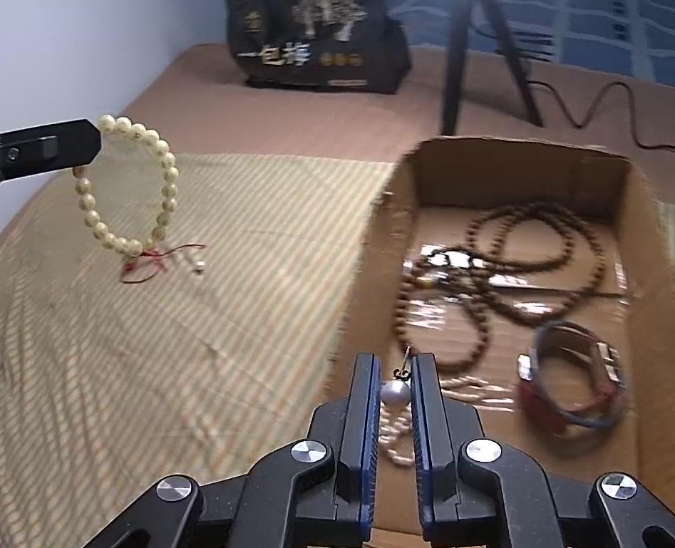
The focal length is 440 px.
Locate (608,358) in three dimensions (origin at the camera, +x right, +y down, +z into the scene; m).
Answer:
(0.145, 0.048, 0.203)

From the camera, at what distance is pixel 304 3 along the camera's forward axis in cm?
44.1

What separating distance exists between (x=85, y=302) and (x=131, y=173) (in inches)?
7.41

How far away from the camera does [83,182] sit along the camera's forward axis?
0.511 feet

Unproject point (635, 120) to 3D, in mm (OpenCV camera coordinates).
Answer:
(314, -164, 368)

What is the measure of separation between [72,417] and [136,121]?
1.498ft

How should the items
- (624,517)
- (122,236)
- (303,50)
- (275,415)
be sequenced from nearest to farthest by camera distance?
(624,517) < (275,415) < (122,236) < (303,50)

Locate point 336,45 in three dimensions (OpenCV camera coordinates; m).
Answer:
(-0.008, -0.262, 0.458)

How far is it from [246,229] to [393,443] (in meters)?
0.227

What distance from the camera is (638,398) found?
0.204 metres

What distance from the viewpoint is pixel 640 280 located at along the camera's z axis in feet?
0.748

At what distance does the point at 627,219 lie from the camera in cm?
25.6

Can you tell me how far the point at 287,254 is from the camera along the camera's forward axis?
0.349m

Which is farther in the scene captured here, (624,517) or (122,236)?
(122,236)

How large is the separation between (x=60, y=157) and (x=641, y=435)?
311mm

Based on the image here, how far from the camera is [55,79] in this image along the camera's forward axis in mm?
516

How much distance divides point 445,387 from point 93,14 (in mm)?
705

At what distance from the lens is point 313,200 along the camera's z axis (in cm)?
38.0

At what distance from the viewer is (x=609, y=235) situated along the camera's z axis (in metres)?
0.278

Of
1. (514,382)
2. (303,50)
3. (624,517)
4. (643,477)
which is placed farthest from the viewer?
(303,50)

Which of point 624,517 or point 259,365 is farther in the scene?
point 259,365

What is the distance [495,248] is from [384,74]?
0.279m

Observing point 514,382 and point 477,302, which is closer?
point 514,382
